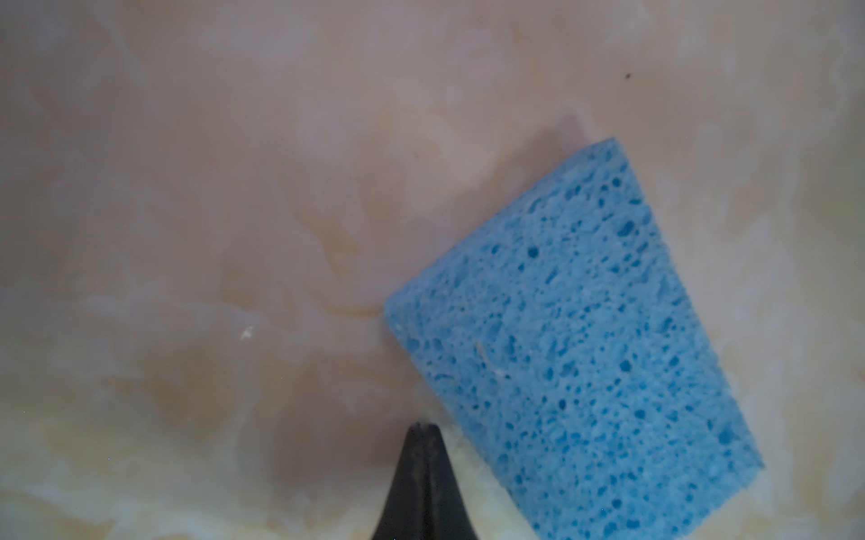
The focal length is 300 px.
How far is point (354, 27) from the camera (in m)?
0.078
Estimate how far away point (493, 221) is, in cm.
8.6
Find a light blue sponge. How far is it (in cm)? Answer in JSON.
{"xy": [548, 329], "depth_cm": 8.4}
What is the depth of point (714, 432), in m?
0.095
